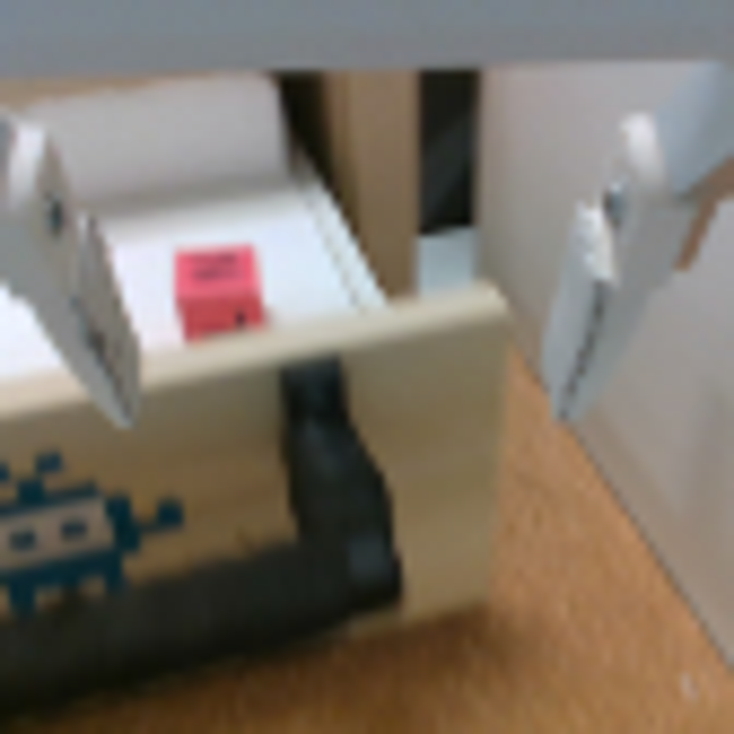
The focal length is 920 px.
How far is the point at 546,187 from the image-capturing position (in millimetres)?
502

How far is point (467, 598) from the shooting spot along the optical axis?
1.434 ft

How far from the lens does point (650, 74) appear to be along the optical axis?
0.39 m

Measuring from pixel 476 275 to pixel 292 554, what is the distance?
0.38m

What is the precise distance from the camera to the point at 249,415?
0.32 metres

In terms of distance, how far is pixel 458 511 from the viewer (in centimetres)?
38.9

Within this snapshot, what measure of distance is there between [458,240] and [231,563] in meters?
0.83

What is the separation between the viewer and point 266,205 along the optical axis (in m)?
0.50

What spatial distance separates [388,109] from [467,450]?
22.8cm

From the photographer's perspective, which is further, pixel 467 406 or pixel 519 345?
pixel 519 345

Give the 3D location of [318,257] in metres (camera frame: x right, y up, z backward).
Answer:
(-0.029, 0.056, -0.461)

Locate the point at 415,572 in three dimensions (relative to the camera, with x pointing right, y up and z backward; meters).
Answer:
(0.017, -0.091, -0.410)

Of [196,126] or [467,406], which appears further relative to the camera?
[196,126]

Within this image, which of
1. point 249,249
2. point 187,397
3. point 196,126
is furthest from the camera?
point 196,126

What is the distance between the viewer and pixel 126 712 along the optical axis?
0.41 metres

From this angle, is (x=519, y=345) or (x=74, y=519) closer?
(x=74, y=519)

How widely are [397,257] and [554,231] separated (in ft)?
0.35

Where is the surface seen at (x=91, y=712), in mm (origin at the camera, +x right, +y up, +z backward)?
(-125, -152, -409)

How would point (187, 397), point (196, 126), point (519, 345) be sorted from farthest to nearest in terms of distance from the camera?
point (519, 345)
point (196, 126)
point (187, 397)

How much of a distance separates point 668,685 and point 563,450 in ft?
0.48

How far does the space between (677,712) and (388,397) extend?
212 millimetres

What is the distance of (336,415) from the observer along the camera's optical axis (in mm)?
304

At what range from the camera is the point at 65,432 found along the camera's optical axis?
29.9 centimetres
